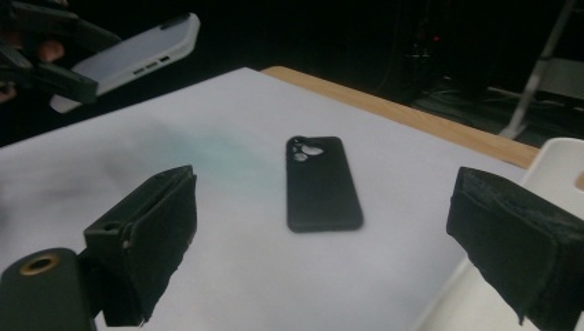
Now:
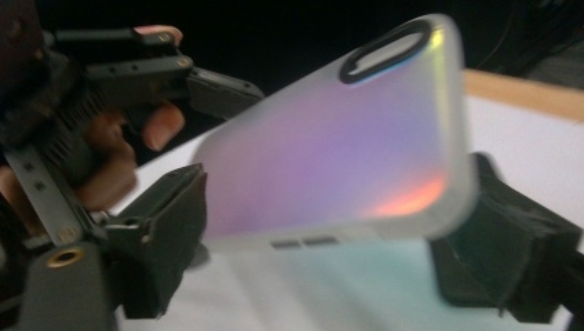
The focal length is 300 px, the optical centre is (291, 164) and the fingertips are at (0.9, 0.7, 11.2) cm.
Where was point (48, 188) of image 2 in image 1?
out of view
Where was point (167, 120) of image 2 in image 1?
[54, 47]
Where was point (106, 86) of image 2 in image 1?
[23, 14]
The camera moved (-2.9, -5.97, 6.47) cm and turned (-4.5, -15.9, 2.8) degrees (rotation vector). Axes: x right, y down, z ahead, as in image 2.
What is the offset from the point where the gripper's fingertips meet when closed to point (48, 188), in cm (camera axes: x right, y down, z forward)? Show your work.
In image 1: out of view, so can't triangulate
Depth by eye ≈ 9.0 cm
Right of the camera = (x − centre x) × depth / focal length = (48 − 291) × 9.0 / 300 = -7.3 cm
Down from the camera = (y − centre y) × depth / focal length = (188 − 164) × 9.0 / 300 = 0.7 cm
From the fingertips = (right, down, depth) − fingertips = (-7.3, 0.7, 9.0) − (0.9, 0.7, 11.2) = (-8.2, 0.0, -2.2) cm
Would the fingertips close on that exact spot? no
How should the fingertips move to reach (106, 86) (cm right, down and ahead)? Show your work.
In image 1: (23, 14)
Lens distortion: small
With the camera's turn undone = (23, 14) rotated by (4.5, 15.9, -2.8) degrees = (133, 23)
Shift in y = 23 − 86 = -63 px
Pixels from centre = 23 − 164 = -141 px
Depth = (focal length × move down − pixels from centre × move ahead) / shift = (300 × (-5.97) − (-141) × 6.47) / (-63) = (-1791 − (-912.27)) / (-63) = -878.73 / (-63) = 13.9 cm
Right of the camera = (x − centre x) × depth / focal length = (106 − 291) × 13.9 / 300 = -8.6 cm
Down from the camera = (y − centre y) × depth / focal length = (86 − 164) × 13.9 / 300 = -3.6 cm
From the fingertips = (right, down, depth) − fingertips = (-8.6, -3.6, 13.9) − (0.9, 0.7, 11.2) = (-9.5, -4.3, 2.7) cm
Would the fingertips close on that exact spot? no
